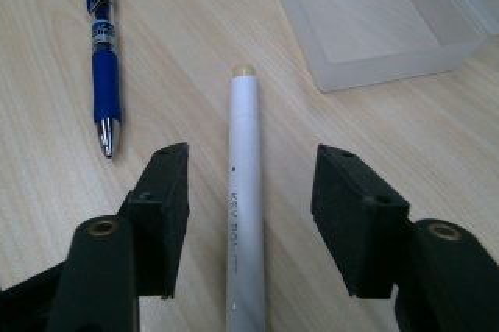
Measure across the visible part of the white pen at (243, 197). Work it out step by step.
Physical span ≈ 1.1 cm
Opposite edges: (230, 197), (261, 197)
Apparent span = 261 − 230 = 31 px
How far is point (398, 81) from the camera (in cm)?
15.7
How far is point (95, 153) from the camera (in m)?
0.15
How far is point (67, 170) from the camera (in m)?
0.14
